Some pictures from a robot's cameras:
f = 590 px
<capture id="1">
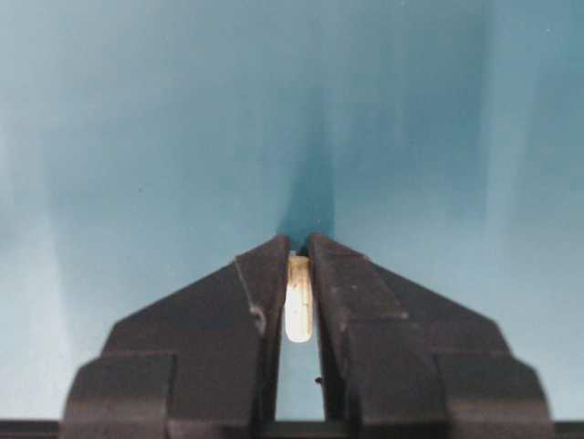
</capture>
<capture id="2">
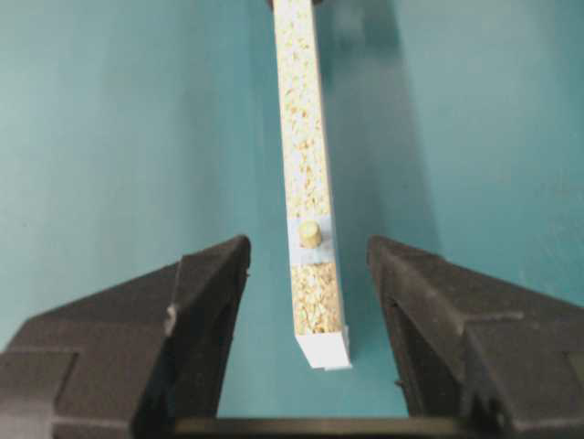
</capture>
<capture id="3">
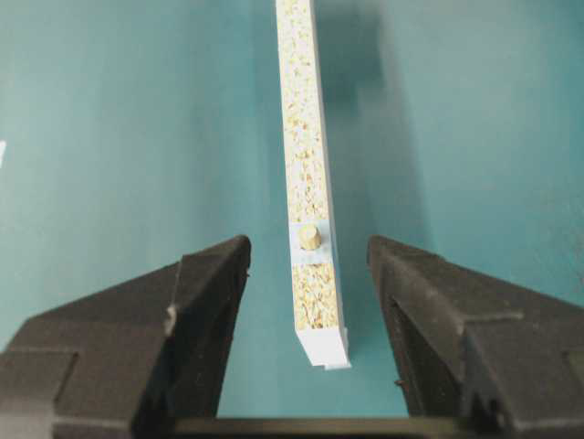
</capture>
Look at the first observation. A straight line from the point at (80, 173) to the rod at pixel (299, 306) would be 6.7 cm long.
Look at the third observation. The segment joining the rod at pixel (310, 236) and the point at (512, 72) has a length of 16.0 cm.
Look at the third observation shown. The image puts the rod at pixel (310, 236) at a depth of 20.1 cm.
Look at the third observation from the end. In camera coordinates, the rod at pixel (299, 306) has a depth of 14.8 cm.
